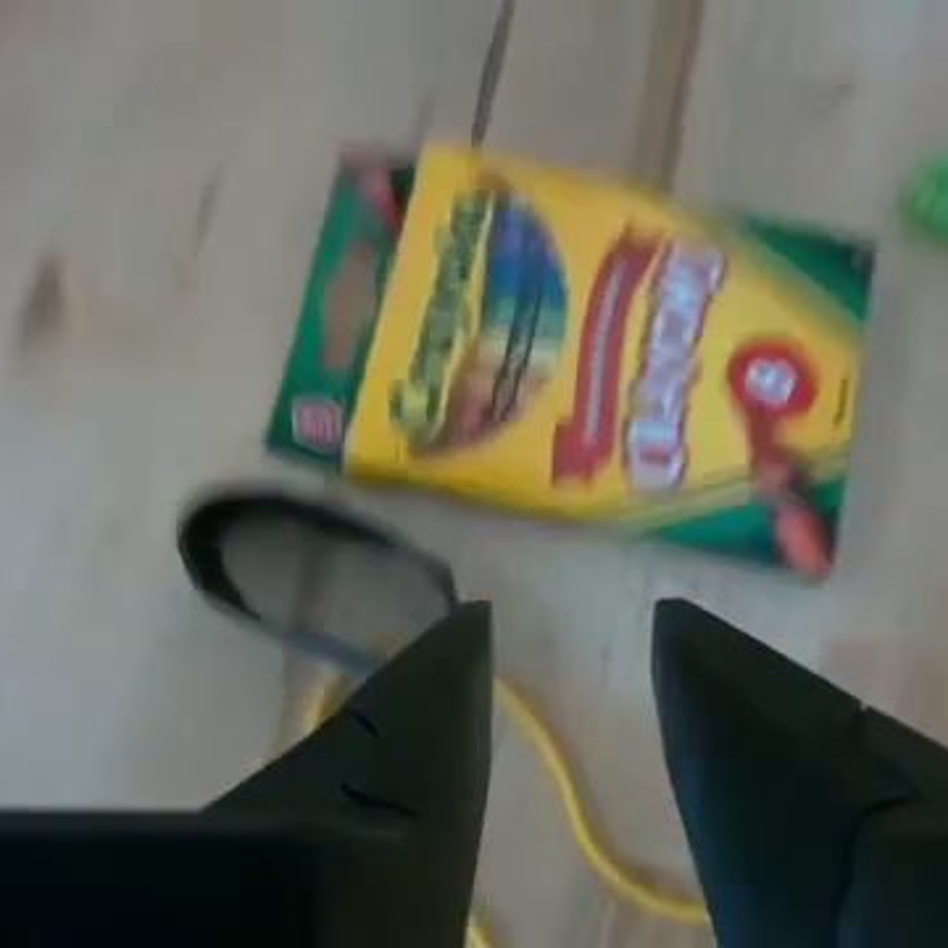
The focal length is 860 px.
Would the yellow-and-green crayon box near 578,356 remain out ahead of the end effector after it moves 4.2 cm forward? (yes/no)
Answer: Yes
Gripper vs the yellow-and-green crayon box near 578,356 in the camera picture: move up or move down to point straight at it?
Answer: Up
